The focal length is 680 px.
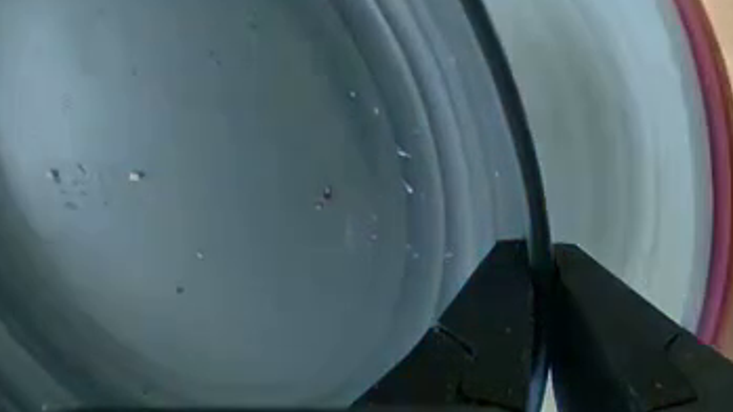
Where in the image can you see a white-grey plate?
(605, 89)

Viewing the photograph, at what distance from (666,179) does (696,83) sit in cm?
1.9

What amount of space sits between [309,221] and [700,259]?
0.078 metres

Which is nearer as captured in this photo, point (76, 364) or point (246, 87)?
point (246, 87)

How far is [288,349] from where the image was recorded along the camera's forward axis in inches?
6.26

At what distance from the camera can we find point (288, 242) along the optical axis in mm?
151

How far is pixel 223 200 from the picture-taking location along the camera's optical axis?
0.157 meters

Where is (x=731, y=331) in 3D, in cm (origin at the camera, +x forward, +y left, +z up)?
(14.9, -8.5, -3.0)

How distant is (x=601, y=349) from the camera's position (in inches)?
2.76

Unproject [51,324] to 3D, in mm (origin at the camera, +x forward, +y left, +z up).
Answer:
(193, 79, -30)

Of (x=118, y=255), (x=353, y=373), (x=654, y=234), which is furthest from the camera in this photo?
(x=118, y=255)

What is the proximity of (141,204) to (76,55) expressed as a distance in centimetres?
3.6

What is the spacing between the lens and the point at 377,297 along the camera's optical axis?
0.464 feet

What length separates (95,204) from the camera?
6.96 inches

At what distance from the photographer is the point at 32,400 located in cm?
19.6

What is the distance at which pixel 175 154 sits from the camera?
159 mm

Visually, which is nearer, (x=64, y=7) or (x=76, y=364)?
(x=64, y=7)

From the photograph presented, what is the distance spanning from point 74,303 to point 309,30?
0.104 meters
